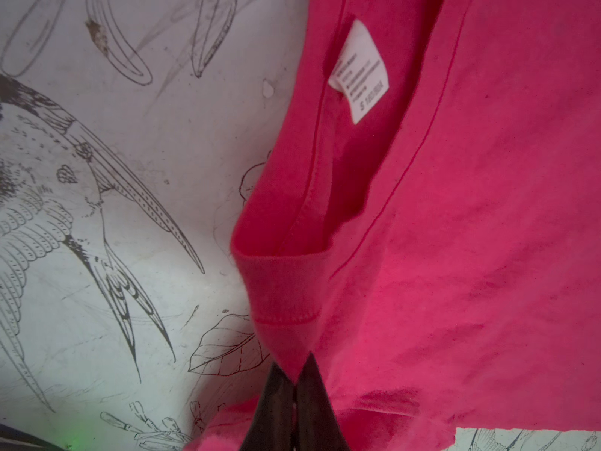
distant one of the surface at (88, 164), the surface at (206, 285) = surface at (206, 285)
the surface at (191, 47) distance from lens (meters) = 0.102
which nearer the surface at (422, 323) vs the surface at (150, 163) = surface at (150, 163)
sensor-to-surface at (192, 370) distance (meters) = 0.148
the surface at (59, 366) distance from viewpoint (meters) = 0.131
